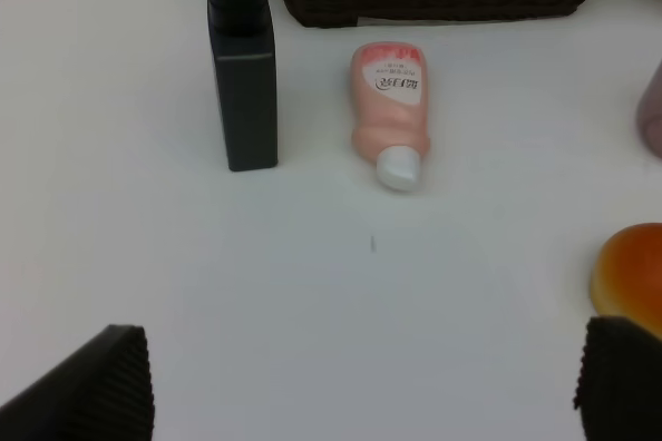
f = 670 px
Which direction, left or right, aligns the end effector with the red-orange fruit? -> Right
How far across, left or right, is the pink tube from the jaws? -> Right: 1.1 inches
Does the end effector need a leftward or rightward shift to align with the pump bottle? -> Left
